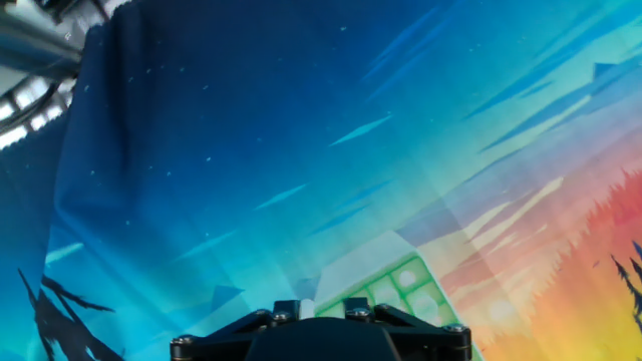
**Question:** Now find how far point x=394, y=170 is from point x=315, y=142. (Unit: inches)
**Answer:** Around 3.2 inches

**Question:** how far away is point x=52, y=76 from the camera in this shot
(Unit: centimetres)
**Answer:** Around 37.2 centimetres

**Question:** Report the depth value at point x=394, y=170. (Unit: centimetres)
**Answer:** Around 43.4 centimetres

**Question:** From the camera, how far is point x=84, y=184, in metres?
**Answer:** Around 0.405 metres

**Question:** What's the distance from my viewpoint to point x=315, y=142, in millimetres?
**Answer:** Around 434 millimetres

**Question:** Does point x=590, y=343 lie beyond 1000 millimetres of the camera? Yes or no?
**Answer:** No

